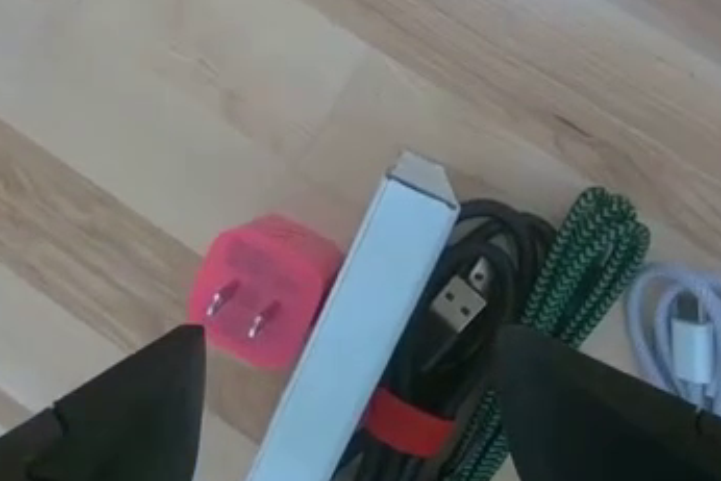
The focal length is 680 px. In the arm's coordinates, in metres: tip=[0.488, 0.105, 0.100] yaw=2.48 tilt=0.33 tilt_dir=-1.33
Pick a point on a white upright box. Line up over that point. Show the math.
White upright box: at (317, 407)
Going straight down, the gripper lands at: (372, 314)
Error right in the image ≈ -0.010 m
Error up in the image ≈ -0.019 m
Image right, in the arm's axes = (cos(yaw), sin(yaw)) = (cos(2.48), sin(2.48)) = (-0.789, 0.614)
Image up, in the arm's axes = (-sin(yaw), cos(yaw)) = (-0.614, -0.789)
Move = error right * image right + error up * image up = -0.010 * (-0.789, 0.614) + (-0.019) * (-0.614, -0.789) = (0.020, 0.009) m
Goal = tip + move = (0.488, 0.105) + (0.020, 0.009) = (0.508, 0.114) m
Length of the move = sqrt(0.020^2 + 0.009^2) = 0.022 m
Lined up already (within 0.02 m)? 0.022 >= 0.02, so no
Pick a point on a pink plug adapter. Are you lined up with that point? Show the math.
Pink plug adapter: at (263, 290)
Going straight down, the gripper lands at: (372, 314)
Error right in the image ≈ -0.036 m
Error up in the image ≈ -0.009 m (as if seen from straight overhead; perspective puts the point's pixel above the landing spot)
Image right, in the arm's axes = (cos(yaw), sin(yaw)) = (cos(2.48), sin(2.48)) = (-0.789, 0.614)
Image up, in the arm's axes = (-sin(yaw), cos(yaw)) = (-0.614, -0.789)
Move = error right * image right + error up * image up = -0.036 * (-0.789, 0.614) + (-0.009) * (-0.614, -0.789) = (0.034, -0.015) m
Goal = tip + move = (0.488, 0.105) + (0.034, -0.015) = (0.522, 0.090) m
Length of the move = sqrt(0.034^2 + (-0.015)^2) = 0.037 m
Lined up (within 0.02 m)? 0.037 >= 0.02, so no
